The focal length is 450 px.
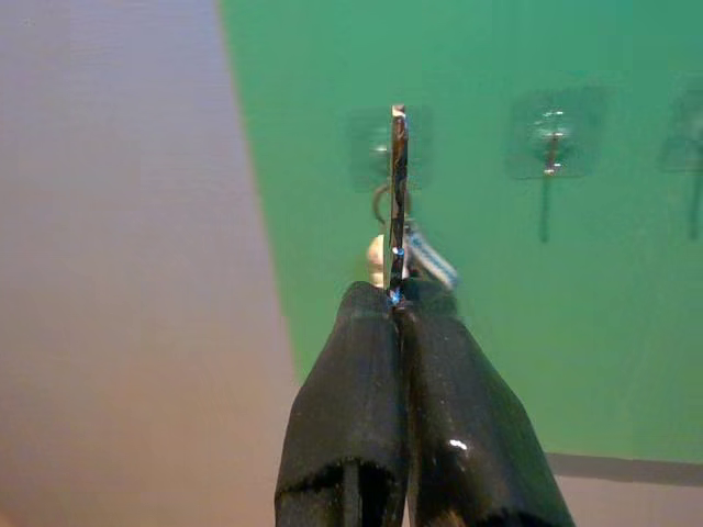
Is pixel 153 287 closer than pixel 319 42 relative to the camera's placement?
No

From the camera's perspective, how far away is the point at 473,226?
0.306 metres

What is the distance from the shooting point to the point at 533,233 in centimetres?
30.4

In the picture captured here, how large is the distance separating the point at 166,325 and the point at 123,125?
190 millimetres

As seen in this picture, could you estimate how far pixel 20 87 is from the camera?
29.8 cm

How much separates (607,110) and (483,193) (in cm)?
8.2

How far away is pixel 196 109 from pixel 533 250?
0.246 m

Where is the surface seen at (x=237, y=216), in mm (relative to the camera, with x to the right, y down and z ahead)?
(-88, -35, 333)

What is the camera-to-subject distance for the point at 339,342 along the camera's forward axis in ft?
0.239

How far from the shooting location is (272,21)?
0.248 metres

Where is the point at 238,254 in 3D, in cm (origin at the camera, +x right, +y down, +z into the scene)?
(-9.2, -0.8, 35.4)

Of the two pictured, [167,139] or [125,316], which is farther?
[125,316]

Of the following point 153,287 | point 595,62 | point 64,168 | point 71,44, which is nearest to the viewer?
point 595,62

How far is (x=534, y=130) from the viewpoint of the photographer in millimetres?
263

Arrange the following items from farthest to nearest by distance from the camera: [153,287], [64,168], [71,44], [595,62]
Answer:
1. [153,287]
2. [64,168]
3. [71,44]
4. [595,62]

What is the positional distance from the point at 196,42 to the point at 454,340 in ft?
0.867

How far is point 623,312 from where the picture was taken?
1.106 feet

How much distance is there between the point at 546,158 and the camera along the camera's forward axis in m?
0.272

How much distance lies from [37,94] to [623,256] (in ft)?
1.356

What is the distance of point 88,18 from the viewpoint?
10.45 inches

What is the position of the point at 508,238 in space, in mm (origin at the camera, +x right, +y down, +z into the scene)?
(105, -17, 310)

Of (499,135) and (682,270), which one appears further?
(682,270)

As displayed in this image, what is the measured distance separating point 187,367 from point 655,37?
45.1cm
